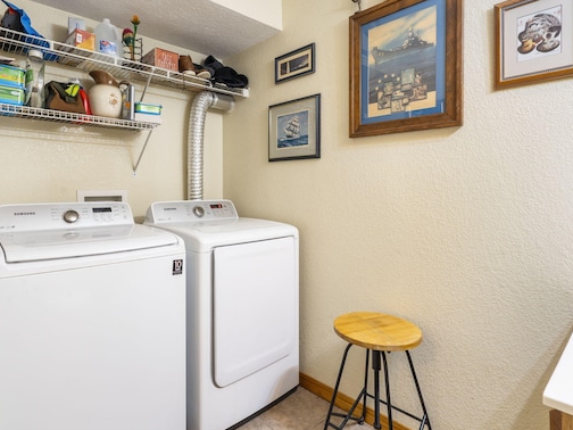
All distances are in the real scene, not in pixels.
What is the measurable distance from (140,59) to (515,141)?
6.80 ft

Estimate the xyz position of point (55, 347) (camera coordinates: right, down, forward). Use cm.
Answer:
(-83, 48, 117)

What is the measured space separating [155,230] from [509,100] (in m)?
1.66

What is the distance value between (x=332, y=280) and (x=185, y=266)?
34.5 inches

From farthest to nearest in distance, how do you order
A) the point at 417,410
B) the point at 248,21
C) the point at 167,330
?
the point at 248,21 → the point at 417,410 → the point at 167,330

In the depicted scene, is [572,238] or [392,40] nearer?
[572,238]

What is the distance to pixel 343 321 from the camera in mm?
1642

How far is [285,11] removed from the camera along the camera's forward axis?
2203 mm

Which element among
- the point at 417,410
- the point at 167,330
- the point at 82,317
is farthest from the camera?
the point at 417,410

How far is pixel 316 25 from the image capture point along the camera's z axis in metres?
2.04

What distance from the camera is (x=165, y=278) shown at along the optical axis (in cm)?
146

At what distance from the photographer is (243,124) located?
2.53 m

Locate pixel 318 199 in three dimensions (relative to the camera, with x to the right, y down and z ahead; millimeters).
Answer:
(191, -95, 2098)

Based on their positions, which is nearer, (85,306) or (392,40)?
(85,306)

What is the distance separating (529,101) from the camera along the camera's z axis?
139 centimetres

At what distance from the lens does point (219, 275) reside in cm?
163

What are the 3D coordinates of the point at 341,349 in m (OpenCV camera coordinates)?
(0.31, 0.77, 2.02)

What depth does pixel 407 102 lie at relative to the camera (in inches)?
66.6

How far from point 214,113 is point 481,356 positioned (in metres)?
2.27

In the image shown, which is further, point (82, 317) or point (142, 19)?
point (142, 19)

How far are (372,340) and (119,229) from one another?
4.21 ft

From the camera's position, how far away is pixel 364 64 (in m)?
1.83

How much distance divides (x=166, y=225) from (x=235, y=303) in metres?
0.60
